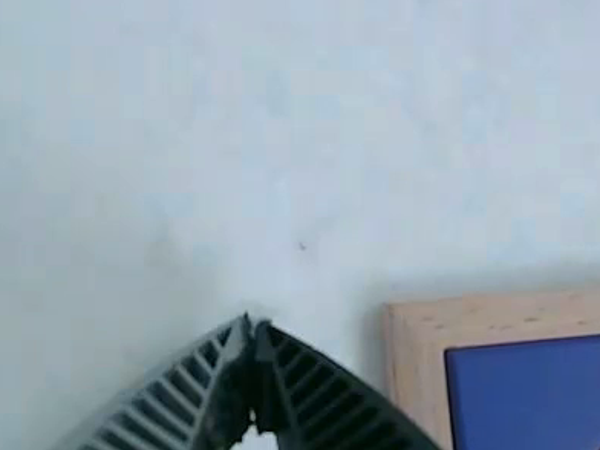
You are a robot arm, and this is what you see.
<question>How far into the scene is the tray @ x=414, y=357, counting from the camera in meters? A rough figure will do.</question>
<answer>It's 0.14 meters away.</answer>
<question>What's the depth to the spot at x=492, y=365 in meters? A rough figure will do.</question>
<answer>Roughly 0.14 meters.</answer>
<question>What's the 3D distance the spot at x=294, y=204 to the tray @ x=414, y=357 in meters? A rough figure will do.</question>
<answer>0.04 meters or so.</answer>
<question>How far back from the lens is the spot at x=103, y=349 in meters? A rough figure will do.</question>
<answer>Somewhere near 0.14 meters.</answer>
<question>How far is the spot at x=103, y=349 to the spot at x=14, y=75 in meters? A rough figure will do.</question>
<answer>Approximately 0.06 meters.</answer>
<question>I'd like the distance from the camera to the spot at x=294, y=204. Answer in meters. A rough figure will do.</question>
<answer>Its depth is about 0.15 meters.</answer>
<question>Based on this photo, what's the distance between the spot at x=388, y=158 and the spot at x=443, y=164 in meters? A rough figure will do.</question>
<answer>Roughly 0.01 meters in a straight line.</answer>
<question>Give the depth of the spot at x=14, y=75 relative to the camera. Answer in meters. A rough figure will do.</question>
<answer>Depth: 0.15 meters.</answer>
